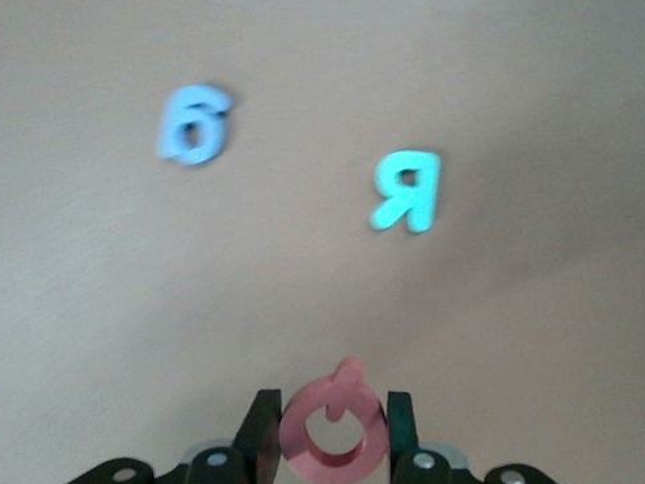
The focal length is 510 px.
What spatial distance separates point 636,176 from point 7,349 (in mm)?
306

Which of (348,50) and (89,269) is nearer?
(348,50)

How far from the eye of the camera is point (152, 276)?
0.797ft

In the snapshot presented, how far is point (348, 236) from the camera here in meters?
0.230

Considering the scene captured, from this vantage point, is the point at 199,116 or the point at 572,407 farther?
the point at 572,407

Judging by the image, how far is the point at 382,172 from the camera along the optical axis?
0.215 metres

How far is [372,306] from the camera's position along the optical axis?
237mm

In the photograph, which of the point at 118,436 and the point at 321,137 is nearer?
the point at 321,137

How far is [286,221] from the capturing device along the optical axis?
231 mm

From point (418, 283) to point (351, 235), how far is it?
0.038 m

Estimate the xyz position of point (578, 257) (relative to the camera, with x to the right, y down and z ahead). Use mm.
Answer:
(118, 7, 224)

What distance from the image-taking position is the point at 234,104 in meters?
0.222

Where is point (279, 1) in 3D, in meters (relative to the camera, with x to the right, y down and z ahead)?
(-0.017, -0.099, 0.211)

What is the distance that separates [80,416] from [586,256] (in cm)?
25.8

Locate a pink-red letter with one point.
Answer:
(332,428)

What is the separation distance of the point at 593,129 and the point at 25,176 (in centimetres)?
25.2

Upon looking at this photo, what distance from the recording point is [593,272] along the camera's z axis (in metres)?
0.225

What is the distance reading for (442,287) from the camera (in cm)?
23.2
